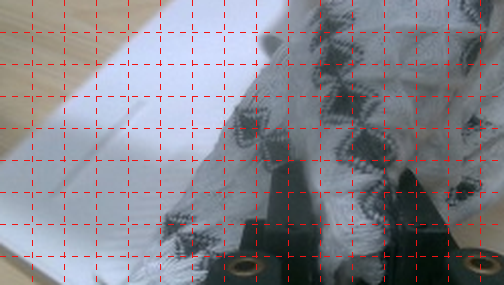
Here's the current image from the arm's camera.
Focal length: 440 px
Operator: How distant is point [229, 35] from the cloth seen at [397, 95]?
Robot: roughly 0.152 meters
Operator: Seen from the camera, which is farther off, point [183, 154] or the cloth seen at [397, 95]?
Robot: point [183, 154]
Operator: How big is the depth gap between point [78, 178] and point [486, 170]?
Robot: roughly 0.073 meters
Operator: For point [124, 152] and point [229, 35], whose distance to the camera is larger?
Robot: point [229, 35]
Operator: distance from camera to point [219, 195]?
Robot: roughly 0.099 meters
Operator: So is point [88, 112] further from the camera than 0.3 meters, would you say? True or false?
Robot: false
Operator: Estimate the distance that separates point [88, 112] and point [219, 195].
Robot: roughly 0.130 meters
